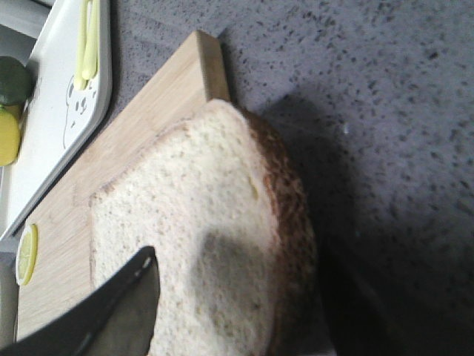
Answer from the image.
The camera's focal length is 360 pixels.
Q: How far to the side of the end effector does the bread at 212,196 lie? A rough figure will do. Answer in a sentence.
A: Compared with the fingertips, the bread at 212,196 sits off to the side by 1 cm left.
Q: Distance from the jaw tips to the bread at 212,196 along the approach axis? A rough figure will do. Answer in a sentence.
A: Along where the gripper points, the separation between its tips and the bread at 212,196 is 2 cm.
